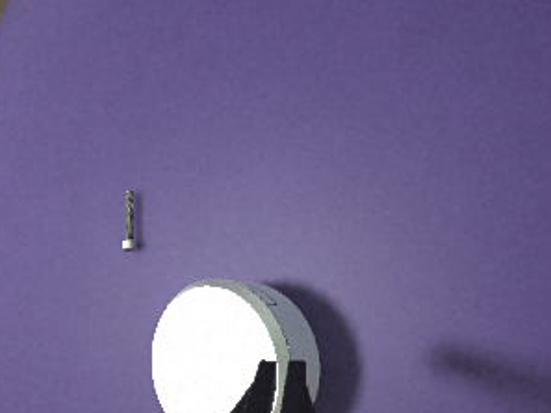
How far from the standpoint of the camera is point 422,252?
0.16 meters

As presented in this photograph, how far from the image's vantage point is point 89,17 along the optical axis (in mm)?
445

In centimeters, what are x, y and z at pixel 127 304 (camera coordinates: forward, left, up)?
(25.4, 10.5, -6.7)

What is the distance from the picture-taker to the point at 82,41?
430mm

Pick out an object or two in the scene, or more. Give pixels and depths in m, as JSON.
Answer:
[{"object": "can", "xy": [227, 352], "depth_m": 0.158}, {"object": "bolt", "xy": [130, 225], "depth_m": 0.261}]

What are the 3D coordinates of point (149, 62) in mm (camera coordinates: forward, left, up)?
(316, 111, 129)

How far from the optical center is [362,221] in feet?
0.58

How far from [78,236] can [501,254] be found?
316 mm

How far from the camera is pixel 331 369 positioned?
0.17m

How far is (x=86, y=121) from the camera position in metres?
0.35

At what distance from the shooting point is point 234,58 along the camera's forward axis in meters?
0.26

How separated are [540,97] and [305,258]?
0.14 meters

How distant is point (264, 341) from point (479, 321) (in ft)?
0.29

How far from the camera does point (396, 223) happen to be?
0.554 feet
